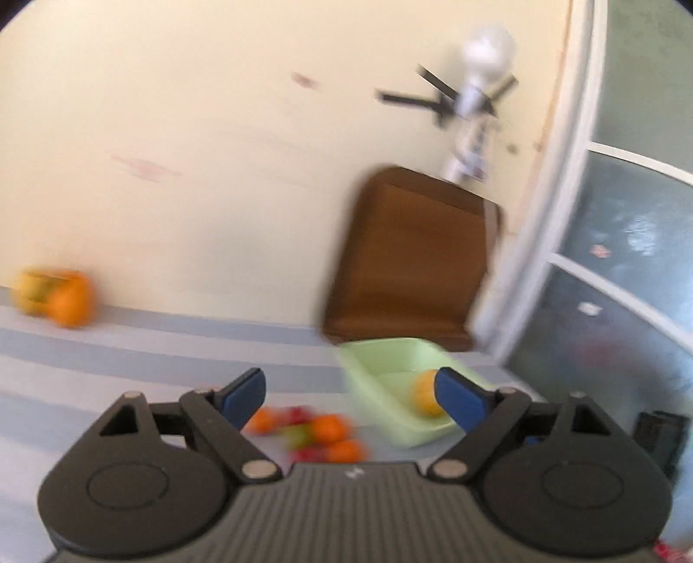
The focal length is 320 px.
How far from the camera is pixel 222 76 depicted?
13.60 inches

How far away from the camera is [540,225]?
64.9 centimetres

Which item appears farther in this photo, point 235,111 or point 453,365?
point 453,365

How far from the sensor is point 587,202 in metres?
0.54

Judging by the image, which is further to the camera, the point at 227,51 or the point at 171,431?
the point at 227,51

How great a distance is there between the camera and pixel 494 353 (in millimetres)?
743

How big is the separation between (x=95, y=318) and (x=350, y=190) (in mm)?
462

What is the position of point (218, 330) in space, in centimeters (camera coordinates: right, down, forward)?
(-21.5, 5.2, 47.9)

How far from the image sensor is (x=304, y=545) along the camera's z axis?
3.9 centimetres

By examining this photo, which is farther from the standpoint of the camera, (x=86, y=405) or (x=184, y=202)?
(x=184, y=202)

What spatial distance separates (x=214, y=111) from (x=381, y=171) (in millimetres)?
273

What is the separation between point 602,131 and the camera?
48.1cm

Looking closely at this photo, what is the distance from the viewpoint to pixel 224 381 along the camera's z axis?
369 mm

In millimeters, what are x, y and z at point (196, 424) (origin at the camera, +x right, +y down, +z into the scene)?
(-41, 33, 72)

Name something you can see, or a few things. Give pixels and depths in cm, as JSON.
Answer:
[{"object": "striped tablecloth", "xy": [129, 360], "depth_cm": 33.5}]

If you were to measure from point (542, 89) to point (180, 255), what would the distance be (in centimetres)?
83.0

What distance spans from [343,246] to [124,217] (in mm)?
360

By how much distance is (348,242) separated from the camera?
52.4 centimetres
